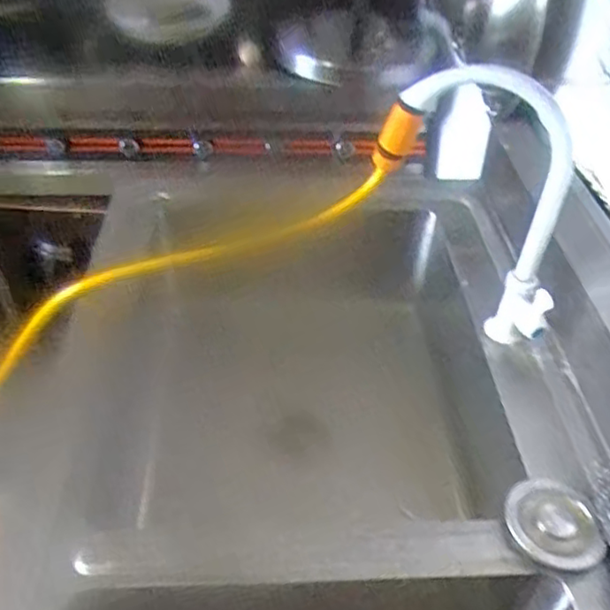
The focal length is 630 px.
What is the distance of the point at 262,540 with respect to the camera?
21.21 inches

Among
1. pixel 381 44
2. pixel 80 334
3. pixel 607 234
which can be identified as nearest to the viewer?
pixel 607 234

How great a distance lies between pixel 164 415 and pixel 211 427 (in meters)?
0.077

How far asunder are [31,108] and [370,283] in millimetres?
681

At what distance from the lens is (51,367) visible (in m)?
0.906

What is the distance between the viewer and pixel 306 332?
1.017 metres

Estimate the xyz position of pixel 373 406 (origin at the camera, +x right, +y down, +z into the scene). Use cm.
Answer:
(11.3, 16.7, 103.4)

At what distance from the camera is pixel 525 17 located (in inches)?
31.65

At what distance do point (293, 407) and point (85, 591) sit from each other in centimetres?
53.5

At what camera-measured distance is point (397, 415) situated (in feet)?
3.389

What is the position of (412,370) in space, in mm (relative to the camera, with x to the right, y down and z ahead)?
(177, 109, 1031)

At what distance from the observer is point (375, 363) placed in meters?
1.030

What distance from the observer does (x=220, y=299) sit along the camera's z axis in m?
0.924

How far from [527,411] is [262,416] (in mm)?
442

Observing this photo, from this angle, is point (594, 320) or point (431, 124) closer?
point (594, 320)

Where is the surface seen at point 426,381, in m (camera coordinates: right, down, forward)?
(0.200, 0.126, 1.030)

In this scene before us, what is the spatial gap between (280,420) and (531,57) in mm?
645

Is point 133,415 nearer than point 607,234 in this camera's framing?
No

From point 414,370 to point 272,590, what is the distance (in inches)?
22.41

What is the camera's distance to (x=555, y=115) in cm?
58.9

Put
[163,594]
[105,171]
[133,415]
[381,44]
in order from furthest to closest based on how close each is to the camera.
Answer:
[381,44] > [105,171] > [133,415] > [163,594]

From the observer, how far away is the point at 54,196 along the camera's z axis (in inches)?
56.87

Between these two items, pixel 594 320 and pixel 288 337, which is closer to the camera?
pixel 594 320
